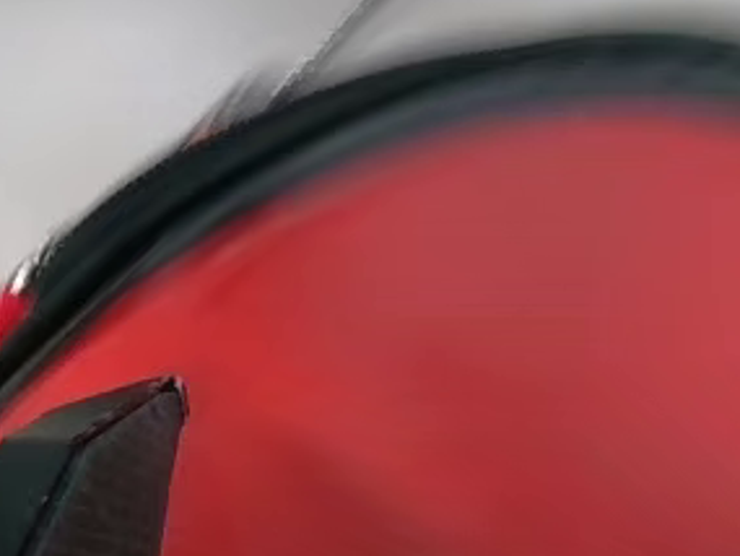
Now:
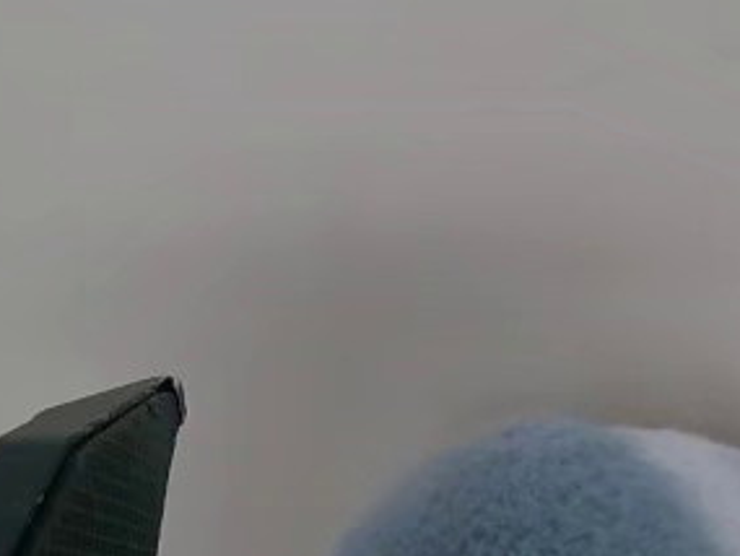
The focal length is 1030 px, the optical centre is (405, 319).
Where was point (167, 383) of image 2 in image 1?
on the gripper
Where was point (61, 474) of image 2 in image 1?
on the gripper
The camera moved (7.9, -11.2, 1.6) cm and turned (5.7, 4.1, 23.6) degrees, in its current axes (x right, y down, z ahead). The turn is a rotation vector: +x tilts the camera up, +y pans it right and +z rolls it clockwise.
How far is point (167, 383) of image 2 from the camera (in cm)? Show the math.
Same point in image 1: it moves with the camera, so can't triangulate
Depth by eye ≈ 9.9 cm
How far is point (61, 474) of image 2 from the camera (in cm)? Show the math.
Same point in image 1: it moves with the camera, so can't triangulate
Depth by eye ≈ 7.5 cm
